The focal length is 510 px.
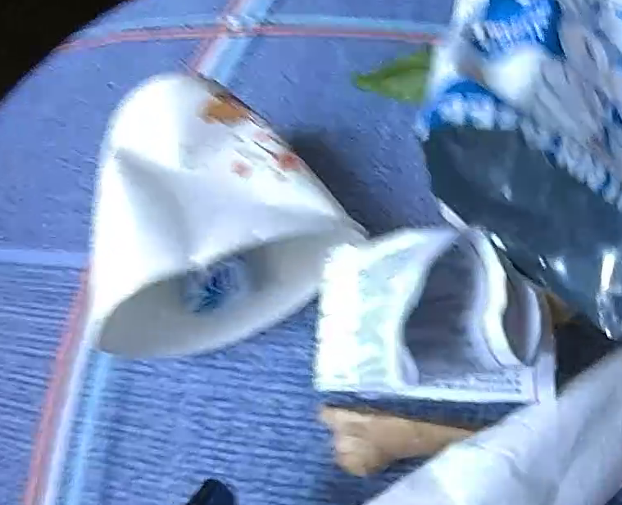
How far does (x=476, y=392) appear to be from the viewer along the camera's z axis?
0.129 meters

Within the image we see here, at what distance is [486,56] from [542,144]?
3.4 centimetres

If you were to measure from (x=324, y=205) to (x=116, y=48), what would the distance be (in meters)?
0.231

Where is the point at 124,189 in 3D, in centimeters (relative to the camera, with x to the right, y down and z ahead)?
(-6.6, -2.4, 16.8)

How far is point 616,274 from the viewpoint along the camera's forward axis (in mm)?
114

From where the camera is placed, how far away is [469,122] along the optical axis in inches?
4.27

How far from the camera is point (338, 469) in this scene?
0.492 ft

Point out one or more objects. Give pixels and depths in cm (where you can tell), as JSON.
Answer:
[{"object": "crushed white paper cup", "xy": [191, 231], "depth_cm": 15.5}, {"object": "blue-and-white snack bag", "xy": [584, 124], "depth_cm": 12.0}, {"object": "rolled white paper wrapper", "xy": [478, 501]}, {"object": "pale brown scrap", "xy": [379, 439], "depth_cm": 14.0}, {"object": "crumpled white-and-blue carton", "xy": [429, 321]}]

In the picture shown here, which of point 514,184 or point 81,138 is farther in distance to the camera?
point 81,138

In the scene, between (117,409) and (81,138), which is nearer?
(117,409)

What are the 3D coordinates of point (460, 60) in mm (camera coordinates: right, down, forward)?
(35, -50, 118)

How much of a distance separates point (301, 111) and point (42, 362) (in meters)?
0.163

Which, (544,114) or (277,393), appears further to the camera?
(277,393)

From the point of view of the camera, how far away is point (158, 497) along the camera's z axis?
0.150m

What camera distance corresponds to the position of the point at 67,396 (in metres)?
0.173

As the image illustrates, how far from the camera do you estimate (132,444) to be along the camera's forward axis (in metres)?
0.161

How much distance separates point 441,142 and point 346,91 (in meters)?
0.148

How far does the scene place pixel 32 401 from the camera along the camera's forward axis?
0.174 m
